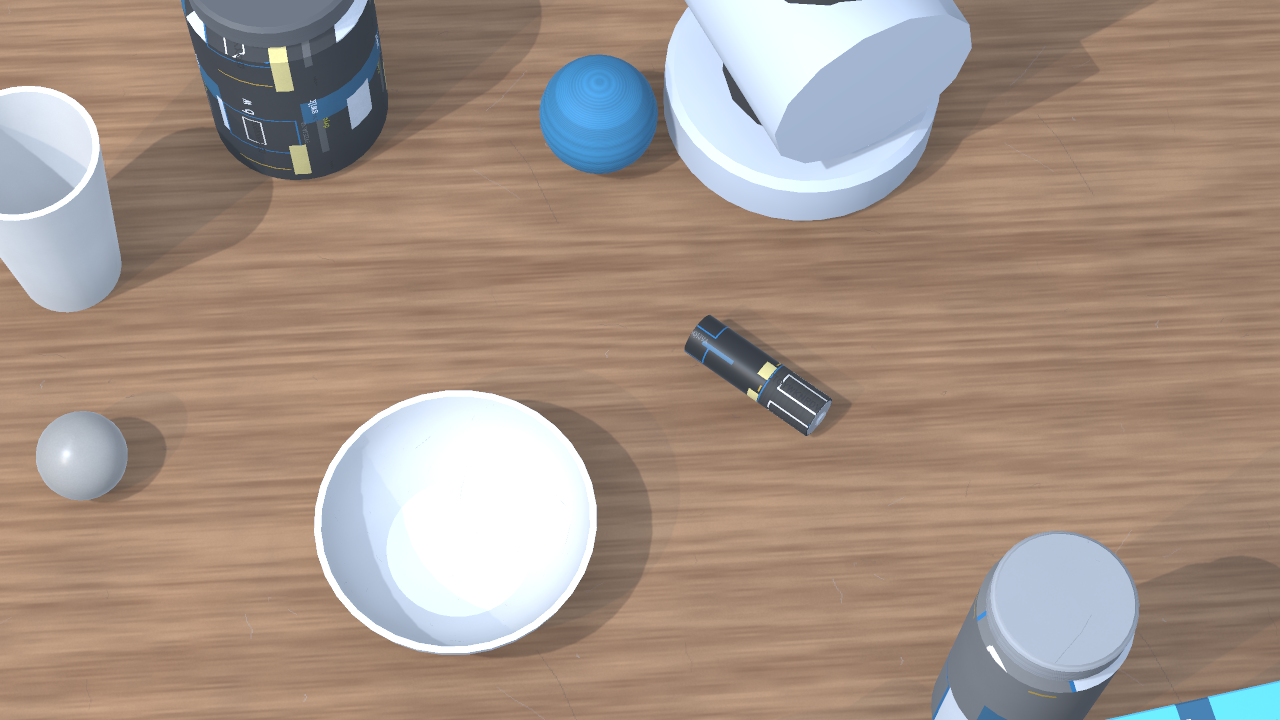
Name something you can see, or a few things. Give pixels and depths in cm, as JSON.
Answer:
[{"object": "battery", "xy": [758, 375], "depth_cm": 102.4}, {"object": "ball", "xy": [598, 114], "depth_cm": 104.4}]

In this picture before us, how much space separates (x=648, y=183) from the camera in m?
1.089

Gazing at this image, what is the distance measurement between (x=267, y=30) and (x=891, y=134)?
0.298 meters

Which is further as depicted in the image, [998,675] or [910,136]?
[910,136]

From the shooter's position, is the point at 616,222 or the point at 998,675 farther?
the point at 616,222

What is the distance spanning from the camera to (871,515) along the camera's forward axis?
1017mm

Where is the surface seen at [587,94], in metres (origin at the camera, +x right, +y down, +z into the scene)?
(-0.024, -0.124, 1.045)

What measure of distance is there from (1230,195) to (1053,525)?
20.1 centimetres

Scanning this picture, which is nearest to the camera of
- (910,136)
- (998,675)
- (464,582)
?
(998,675)

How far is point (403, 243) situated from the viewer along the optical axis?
1.072m

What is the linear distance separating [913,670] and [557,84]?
318mm

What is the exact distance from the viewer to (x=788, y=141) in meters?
1.008

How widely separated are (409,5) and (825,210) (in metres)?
0.239

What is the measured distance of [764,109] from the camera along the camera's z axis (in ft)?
3.270

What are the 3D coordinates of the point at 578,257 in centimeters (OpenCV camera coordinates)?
(-2.9, -4.9, 107.1)

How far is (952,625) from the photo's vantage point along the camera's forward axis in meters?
0.995

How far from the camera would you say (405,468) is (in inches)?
39.72

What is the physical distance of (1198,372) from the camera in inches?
41.42
